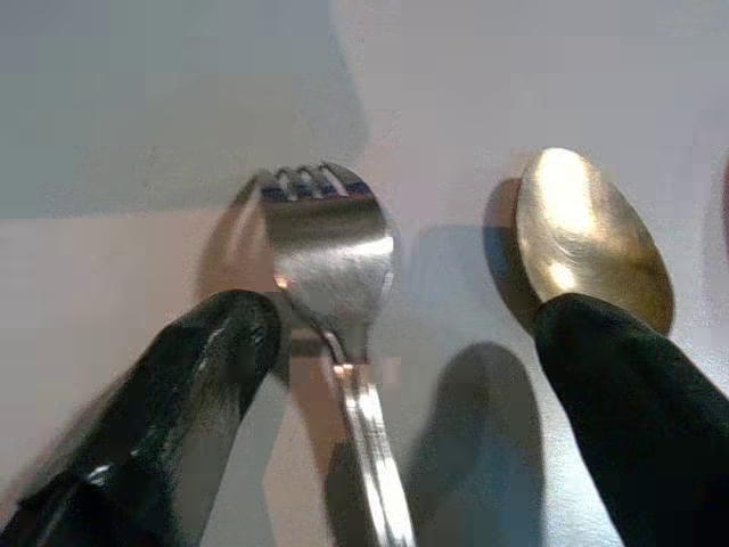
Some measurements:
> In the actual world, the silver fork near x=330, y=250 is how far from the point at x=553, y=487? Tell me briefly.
2.8 in
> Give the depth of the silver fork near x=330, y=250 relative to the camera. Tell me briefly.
Somewhere near 4.0 in.
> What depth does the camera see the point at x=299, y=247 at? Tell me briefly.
4.0 in, roughly.
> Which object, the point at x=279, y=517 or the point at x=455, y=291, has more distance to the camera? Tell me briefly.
It would be the point at x=455, y=291.
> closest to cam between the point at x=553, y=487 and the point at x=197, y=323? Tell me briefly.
It's the point at x=197, y=323.
